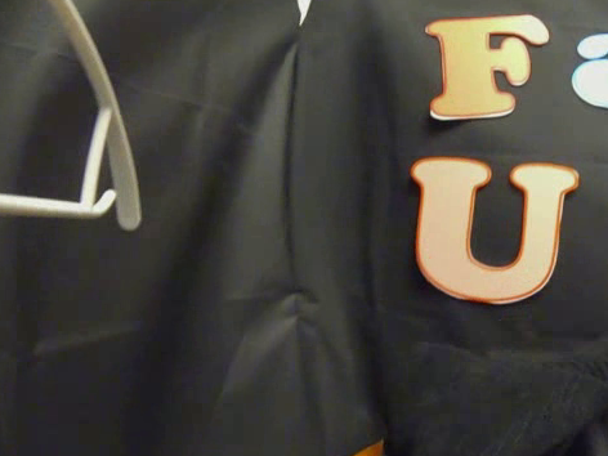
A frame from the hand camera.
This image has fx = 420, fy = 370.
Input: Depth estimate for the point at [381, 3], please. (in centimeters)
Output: 99.8 centimeters.
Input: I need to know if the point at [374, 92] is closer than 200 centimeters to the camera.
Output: Yes.
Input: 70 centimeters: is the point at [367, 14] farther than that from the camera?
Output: Yes.
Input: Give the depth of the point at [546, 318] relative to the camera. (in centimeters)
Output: 67.0 centimeters.
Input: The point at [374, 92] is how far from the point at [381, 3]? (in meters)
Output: 0.375 meters.
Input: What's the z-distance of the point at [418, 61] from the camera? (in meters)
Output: 0.873 meters.
